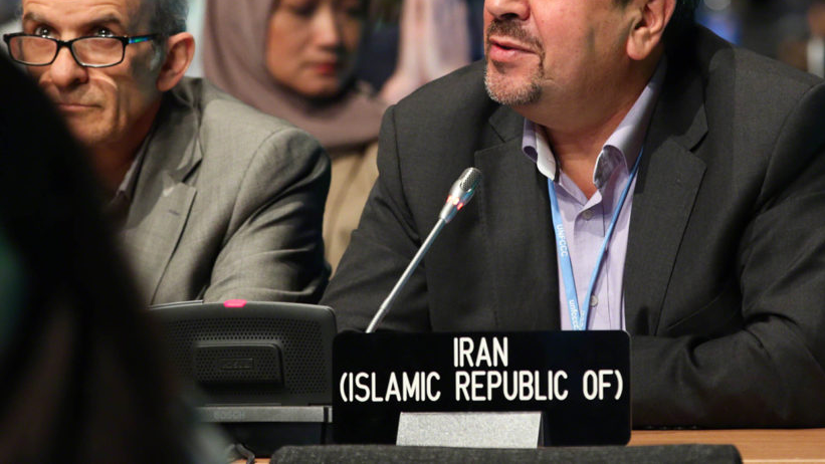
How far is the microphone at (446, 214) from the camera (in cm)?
434.4
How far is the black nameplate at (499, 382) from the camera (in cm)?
363.7
